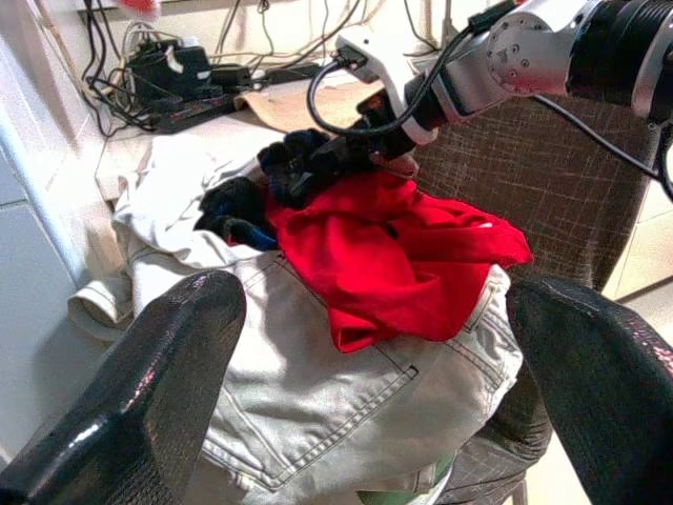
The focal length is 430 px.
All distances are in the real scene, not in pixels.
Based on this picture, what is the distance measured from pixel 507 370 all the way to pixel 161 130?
25.36 inches

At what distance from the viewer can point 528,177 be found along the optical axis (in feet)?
1.738

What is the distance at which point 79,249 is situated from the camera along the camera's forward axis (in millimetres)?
372

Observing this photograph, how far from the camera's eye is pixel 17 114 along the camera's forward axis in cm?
32.6

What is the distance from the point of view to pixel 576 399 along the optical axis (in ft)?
0.250

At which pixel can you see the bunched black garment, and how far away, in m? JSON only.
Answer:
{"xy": [278, 160], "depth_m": 0.415}

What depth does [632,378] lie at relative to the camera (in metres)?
0.063

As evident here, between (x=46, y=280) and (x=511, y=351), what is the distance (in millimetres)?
387

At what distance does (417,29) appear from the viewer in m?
1.097

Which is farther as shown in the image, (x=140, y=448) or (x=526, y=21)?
(x=526, y=21)

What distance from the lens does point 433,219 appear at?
373 mm

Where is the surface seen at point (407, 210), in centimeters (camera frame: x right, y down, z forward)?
(6.0, -4.4, 38.4)

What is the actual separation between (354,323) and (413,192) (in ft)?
0.590

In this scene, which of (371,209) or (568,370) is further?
(371,209)

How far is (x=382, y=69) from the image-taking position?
1.129ft

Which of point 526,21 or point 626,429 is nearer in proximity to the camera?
point 626,429

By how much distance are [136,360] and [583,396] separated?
0.074 meters

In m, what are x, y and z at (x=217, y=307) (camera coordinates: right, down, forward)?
(-0.024, 0.009, 0.084)
